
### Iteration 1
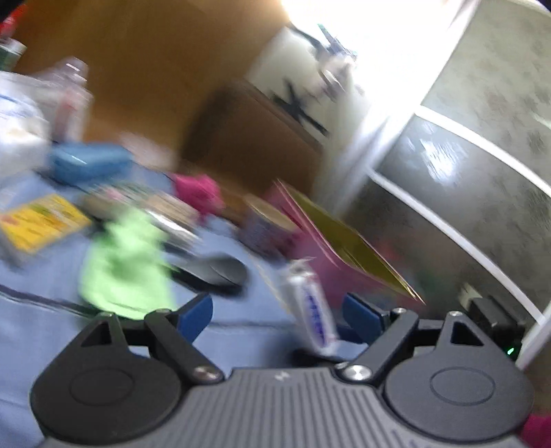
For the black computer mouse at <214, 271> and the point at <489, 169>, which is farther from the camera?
The point at <489, 169> lies farther out.

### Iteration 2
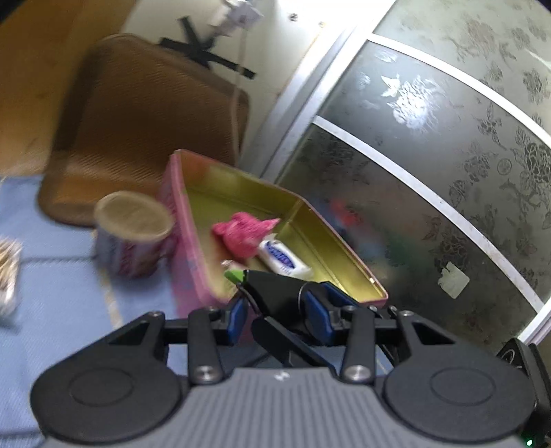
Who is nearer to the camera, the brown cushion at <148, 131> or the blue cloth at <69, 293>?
Going with the blue cloth.
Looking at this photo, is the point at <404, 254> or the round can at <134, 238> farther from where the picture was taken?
The point at <404, 254>, it's more distant.
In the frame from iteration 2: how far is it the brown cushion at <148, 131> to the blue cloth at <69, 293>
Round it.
Best guess: 30 centimeters.
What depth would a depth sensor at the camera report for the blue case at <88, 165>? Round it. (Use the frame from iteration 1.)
Looks like 21 centimeters.
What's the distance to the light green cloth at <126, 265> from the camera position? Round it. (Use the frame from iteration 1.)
The depth is 17 centimeters.
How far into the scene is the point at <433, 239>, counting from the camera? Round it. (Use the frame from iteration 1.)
The camera is 59 centimeters from the point at <433, 239>.
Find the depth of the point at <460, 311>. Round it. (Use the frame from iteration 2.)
It's roughly 40 centimeters from the lens.
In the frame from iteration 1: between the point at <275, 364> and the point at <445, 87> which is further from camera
The farther one is the point at <445, 87>.
